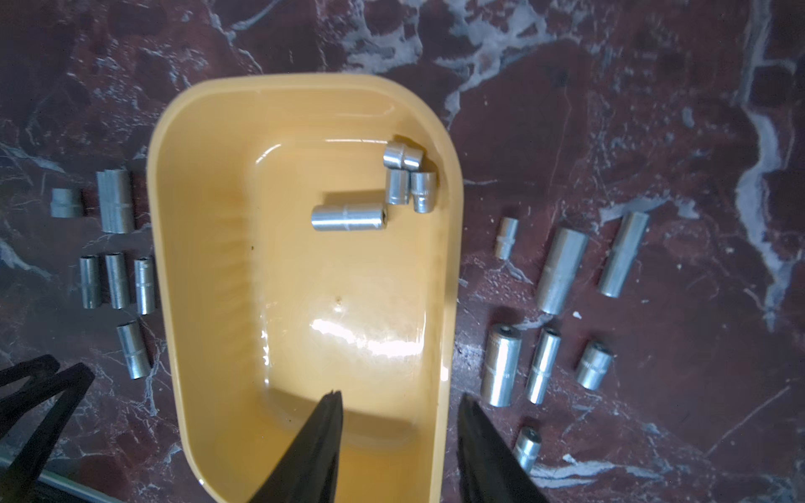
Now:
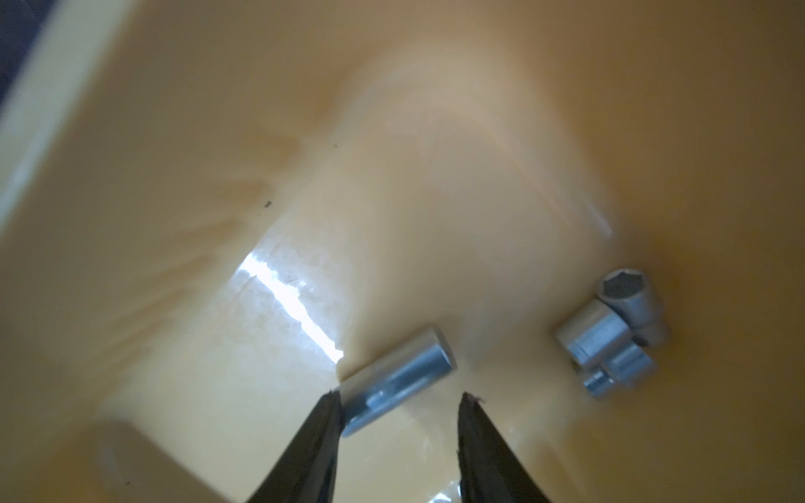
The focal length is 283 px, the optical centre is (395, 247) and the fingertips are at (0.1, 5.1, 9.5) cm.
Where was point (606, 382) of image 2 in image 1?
[425, 200]
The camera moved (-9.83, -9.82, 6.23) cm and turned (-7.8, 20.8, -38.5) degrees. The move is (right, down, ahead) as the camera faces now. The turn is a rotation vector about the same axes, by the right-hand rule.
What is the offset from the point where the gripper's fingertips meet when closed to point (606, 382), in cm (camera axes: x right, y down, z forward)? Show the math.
Match in image 1: (425, 200)
Lens distortion: small
Without the rotation = (425, 200) rotated by (7.8, -20.8, 38.5) degrees = (365, 157)
Parallax in x = 365 - 606 = -241 px
Pixels from centre = 365 - 395 = -30 px
Depth = (focal length * move right - pixels from centre * move ahead) / parallax = (283 * (-9.83) - (-30) * 6.23) / (-241) = (-2781.89 - (-186.9)) / (-241) = -2594.99 / (-241) = 10.8 cm
Right of the camera: about 8.1 cm
Down from the camera: about 4.8 cm
Offset = (right, down, depth) - fingertips = (8.1, 4.8, 10.8) - (0.1, 5.1, 9.5) = (8.0, -0.3, 1.3) cm
If I closed now, would that point be between the fingertips? no
